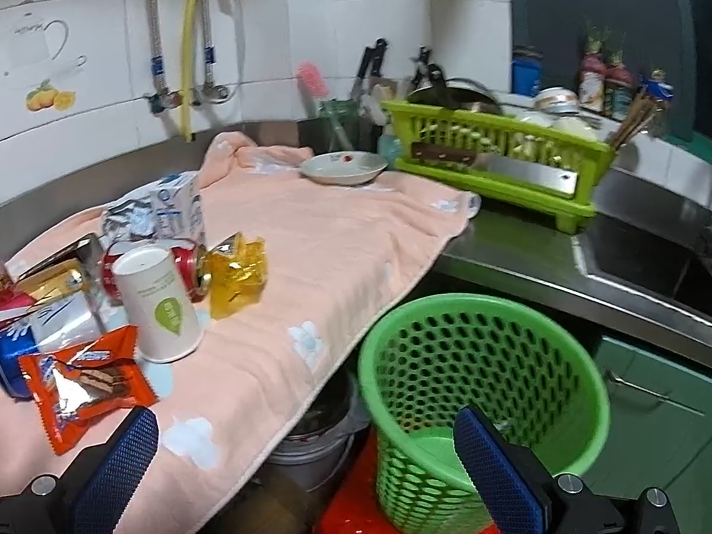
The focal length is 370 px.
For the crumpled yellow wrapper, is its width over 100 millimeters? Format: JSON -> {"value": false}
